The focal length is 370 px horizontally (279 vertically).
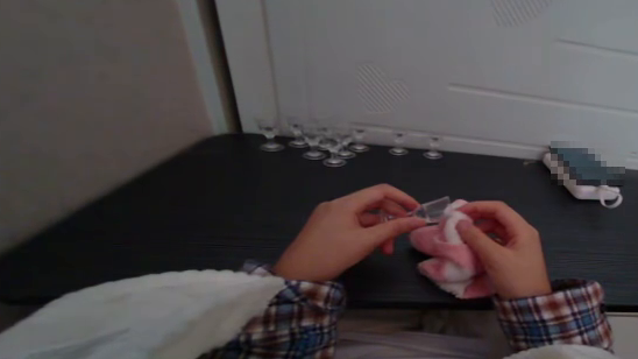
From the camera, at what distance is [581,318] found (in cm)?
21.3

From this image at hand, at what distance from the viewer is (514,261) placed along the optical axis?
9.87 inches

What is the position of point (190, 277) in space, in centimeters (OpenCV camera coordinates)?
(-5.7, 6.4, 22.3)

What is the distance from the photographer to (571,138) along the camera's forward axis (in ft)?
1.712

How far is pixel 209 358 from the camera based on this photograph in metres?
0.269

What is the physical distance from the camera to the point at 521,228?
266 mm

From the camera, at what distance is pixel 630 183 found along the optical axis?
49.4cm

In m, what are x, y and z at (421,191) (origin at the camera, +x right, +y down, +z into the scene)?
(0.151, 0.024, 0.589)

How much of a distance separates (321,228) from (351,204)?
0.106ft

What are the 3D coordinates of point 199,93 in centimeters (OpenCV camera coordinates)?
(-14.4, -15.3, 62.1)

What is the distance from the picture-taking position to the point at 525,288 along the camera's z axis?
0.799 feet

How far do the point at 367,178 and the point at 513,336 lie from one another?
444 millimetres

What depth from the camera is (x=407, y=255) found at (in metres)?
0.365

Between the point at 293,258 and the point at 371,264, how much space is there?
0.109 meters

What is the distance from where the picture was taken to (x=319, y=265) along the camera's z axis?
284mm
